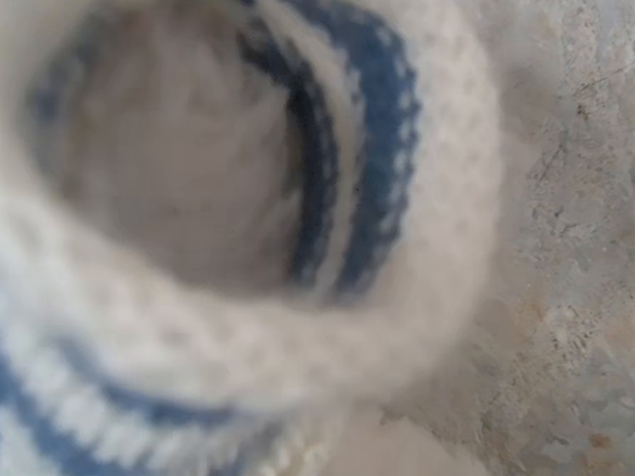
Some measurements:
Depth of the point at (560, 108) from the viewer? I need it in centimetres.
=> 18.7 cm
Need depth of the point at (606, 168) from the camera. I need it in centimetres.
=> 18.2 cm
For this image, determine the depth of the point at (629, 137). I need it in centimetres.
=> 18.3 cm
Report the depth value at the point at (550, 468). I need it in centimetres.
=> 16.4 cm
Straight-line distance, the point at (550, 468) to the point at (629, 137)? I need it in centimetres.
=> 10.1 cm
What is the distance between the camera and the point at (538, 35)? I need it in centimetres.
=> 19.3 cm
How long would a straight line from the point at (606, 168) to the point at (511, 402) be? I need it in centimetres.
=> 7.6 cm
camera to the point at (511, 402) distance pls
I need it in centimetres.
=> 16.9 cm
